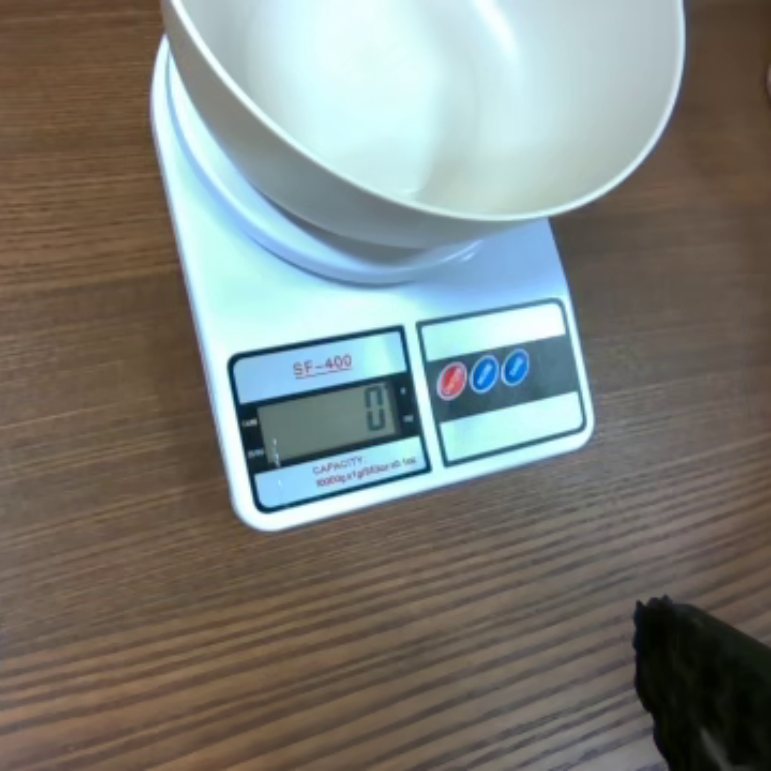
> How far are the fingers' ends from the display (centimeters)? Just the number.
15.5
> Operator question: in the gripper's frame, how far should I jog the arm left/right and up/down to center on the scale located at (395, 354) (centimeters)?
2.4 to the right; 3.0 down
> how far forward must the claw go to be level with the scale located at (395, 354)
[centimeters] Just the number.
16.6
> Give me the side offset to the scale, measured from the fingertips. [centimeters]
2.4 to the right
